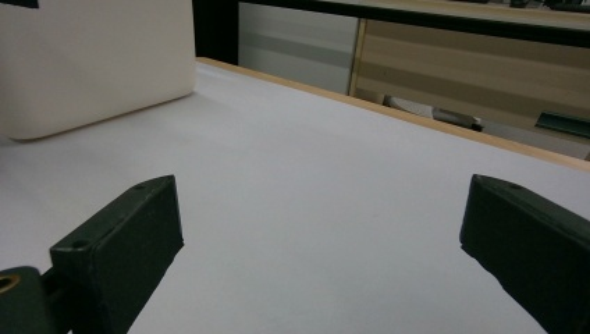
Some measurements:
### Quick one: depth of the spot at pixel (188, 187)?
10.5 inches

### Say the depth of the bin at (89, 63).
12.7 inches

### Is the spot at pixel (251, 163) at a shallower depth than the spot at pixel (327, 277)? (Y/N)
N

